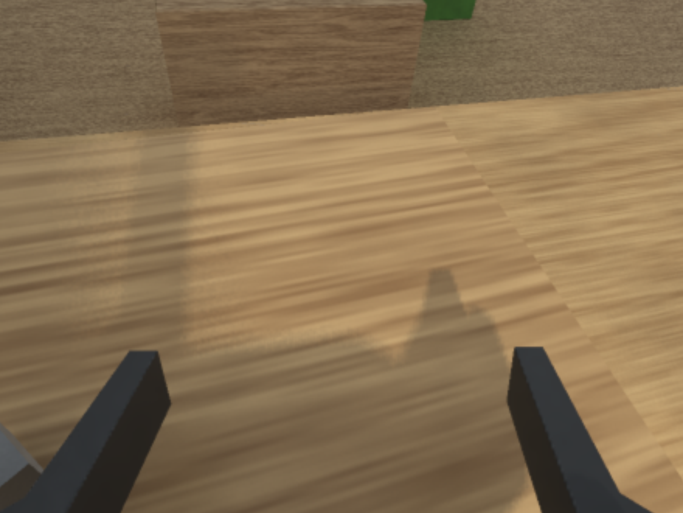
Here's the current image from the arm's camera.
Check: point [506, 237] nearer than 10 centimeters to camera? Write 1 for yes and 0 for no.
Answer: 0
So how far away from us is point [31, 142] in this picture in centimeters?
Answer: 22.0
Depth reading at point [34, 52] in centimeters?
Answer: 159.7
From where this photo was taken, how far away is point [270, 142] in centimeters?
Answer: 22.9
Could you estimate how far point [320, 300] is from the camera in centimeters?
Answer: 17.8
